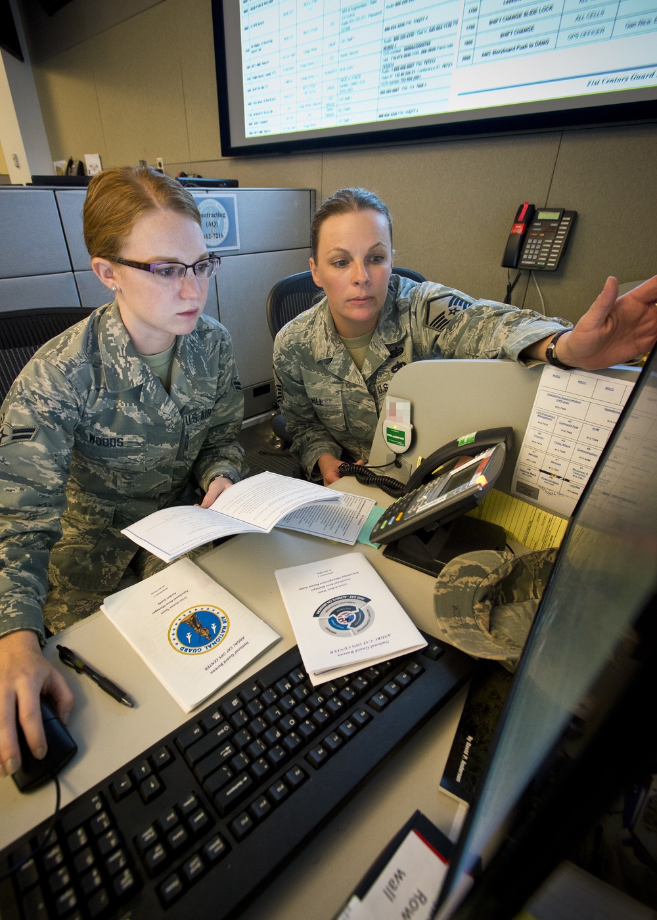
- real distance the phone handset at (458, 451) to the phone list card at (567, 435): 14.6 cm
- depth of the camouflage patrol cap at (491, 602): 62.6 cm
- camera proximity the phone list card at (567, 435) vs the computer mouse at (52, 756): the computer mouse
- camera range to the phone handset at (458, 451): 78.0 cm
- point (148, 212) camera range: 88.2 cm
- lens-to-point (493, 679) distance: 60.2 cm
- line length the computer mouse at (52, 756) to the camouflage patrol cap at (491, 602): 48.1 cm
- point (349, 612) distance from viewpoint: 65.5 cm
